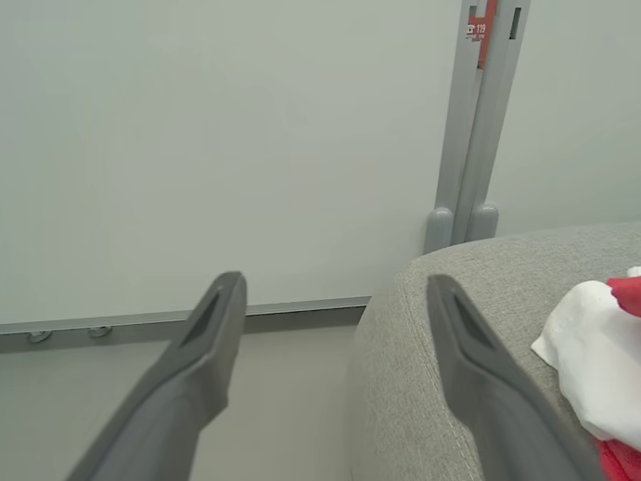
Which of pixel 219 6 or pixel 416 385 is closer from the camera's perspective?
pixel 416 385

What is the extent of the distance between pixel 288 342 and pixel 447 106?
0.438 m

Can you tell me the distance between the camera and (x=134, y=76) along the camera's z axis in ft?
1.727

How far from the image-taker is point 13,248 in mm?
623

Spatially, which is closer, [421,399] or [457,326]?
[457,326]

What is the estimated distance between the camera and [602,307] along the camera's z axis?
238 millimetres

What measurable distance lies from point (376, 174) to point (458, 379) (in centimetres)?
55.6

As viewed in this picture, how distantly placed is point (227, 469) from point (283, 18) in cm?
54.9

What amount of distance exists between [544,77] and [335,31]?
0.275 metres

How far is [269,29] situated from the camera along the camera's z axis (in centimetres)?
51.7

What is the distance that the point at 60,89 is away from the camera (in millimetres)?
524

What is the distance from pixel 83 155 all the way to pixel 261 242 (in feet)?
0.841

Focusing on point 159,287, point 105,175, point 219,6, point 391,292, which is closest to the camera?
point 391,292

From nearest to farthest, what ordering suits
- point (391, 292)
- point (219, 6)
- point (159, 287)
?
point (391, 292) < point (219, 6) < point (159, 287)

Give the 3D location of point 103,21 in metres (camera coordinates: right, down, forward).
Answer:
(-0.236, -0.238, 0.493)

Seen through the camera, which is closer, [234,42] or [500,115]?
[234,42]

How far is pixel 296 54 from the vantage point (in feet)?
1.755

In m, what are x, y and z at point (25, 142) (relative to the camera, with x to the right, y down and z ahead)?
(-0.361, -0.119, 0.550)

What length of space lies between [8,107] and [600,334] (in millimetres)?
624

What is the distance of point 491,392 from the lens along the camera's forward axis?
0.075 metres

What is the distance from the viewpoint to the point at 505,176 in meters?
0.649

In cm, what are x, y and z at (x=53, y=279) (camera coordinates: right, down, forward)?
(-39.1, 5.8, 65.8)

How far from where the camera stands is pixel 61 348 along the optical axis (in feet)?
2.475
